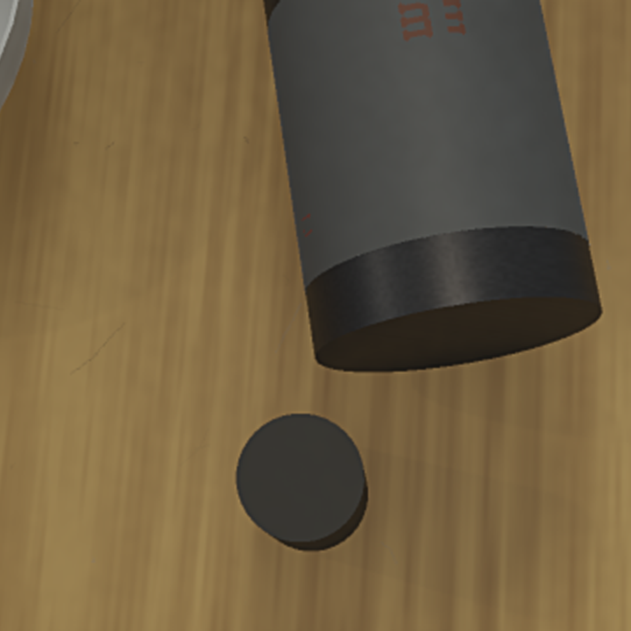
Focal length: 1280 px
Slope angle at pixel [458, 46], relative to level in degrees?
16
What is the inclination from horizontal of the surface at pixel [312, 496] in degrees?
0
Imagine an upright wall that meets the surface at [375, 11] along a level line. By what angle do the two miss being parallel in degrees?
77
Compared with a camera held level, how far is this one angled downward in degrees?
76
